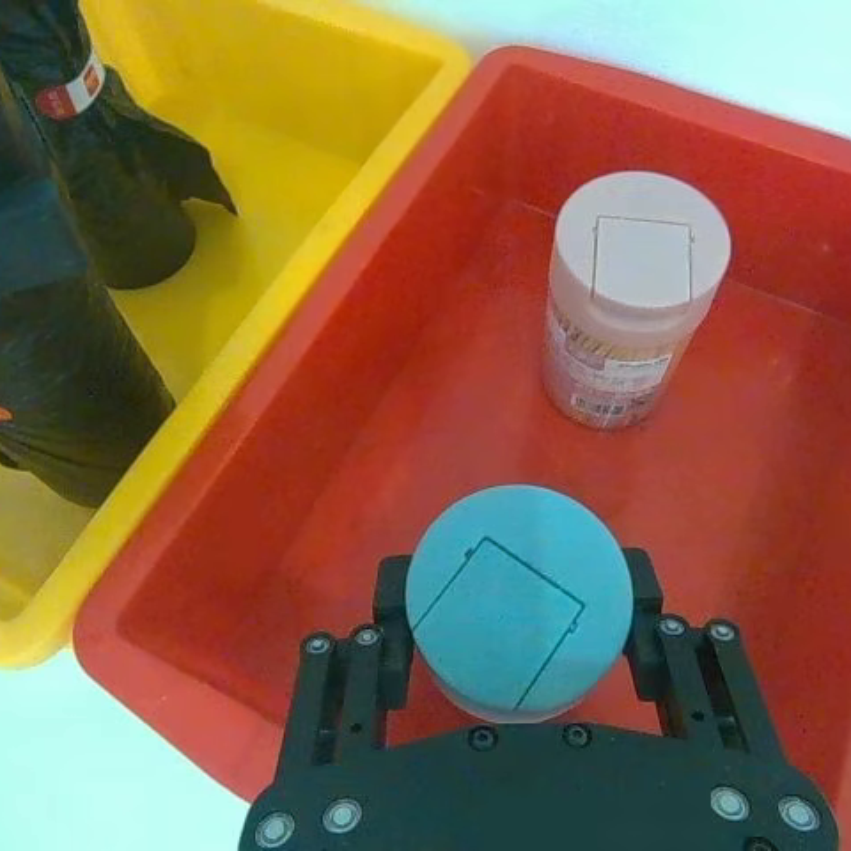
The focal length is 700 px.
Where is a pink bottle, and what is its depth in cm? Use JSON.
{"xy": [644, 247], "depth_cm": 19.5}
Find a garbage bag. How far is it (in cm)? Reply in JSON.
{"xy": [132, 167], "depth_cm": 24.5}
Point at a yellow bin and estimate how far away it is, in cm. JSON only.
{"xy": [309, 96], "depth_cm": 29.9}
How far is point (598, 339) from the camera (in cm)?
20.6
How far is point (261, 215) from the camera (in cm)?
30.8
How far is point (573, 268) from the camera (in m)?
0.193
